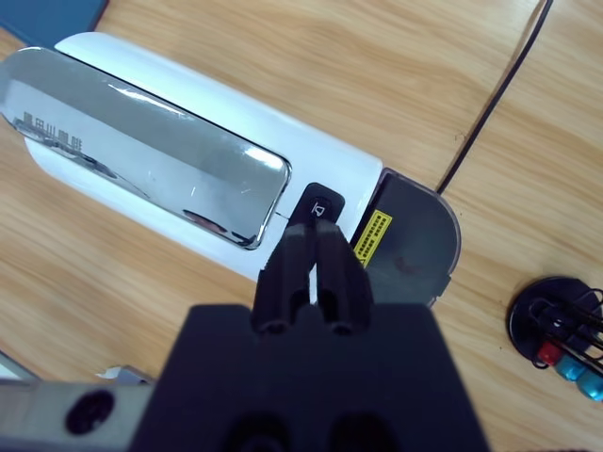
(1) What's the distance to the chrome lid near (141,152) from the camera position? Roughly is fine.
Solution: 6in
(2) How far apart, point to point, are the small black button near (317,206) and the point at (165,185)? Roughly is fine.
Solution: 3in
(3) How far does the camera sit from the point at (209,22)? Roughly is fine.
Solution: 14in
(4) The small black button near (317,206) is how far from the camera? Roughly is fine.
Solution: 5in
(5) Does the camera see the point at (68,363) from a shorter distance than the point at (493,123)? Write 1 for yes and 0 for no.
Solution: 0
